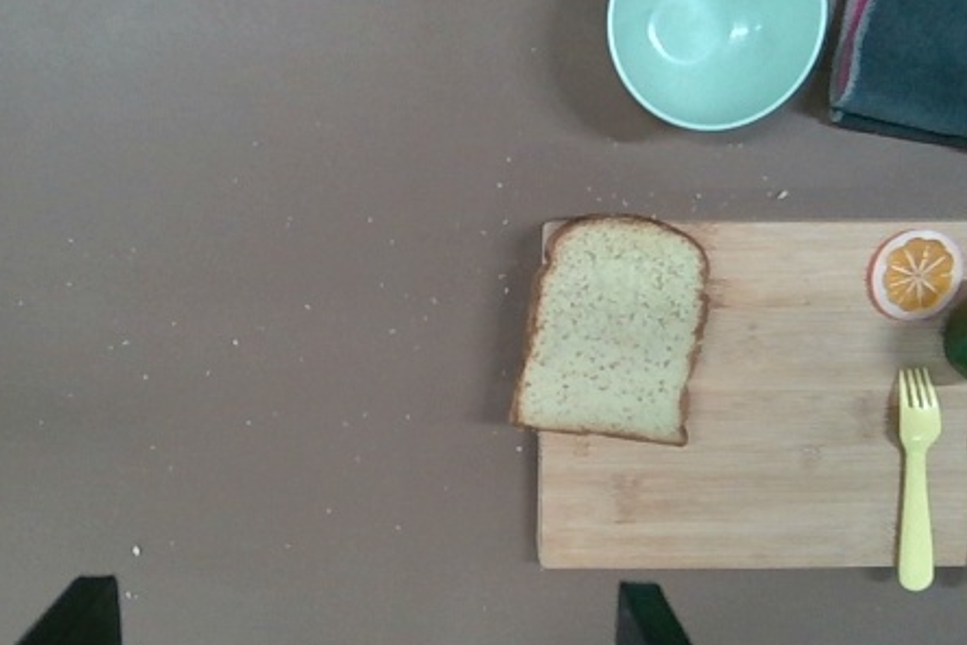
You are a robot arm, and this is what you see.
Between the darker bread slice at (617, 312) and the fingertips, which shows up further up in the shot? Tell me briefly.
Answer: In the shot, the darker bread slice at (617, 312) appears further up.
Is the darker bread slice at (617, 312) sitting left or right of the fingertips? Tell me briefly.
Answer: My answer: right.
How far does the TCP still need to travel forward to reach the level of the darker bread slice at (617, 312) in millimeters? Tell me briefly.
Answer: Around 357 millimeters to go.
